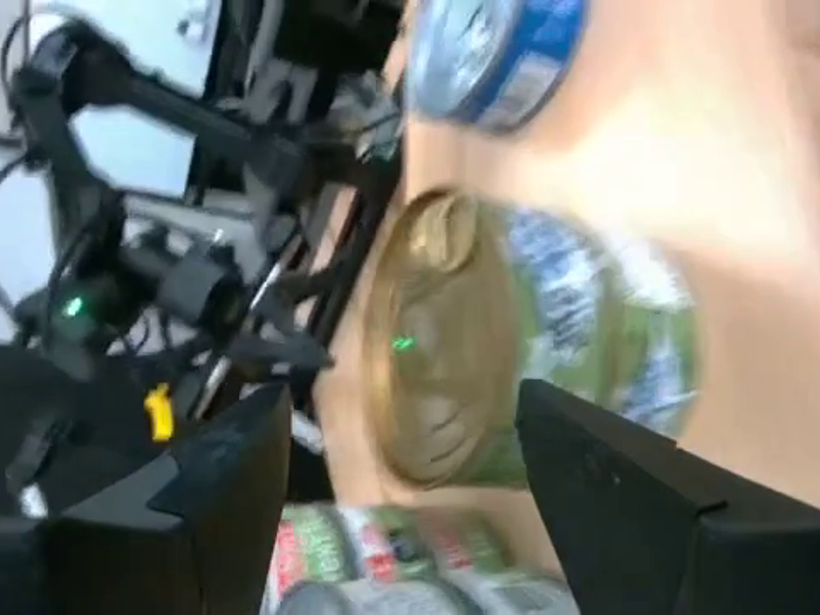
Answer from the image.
gripper aim correction toward the can at pixel (x=494, y=45):
3.9 centimeters right; 7.6 centimeters up.
remaining stroke from the gripper tips to the can at pixel (x=494, y=45):
13.0 centimeters.
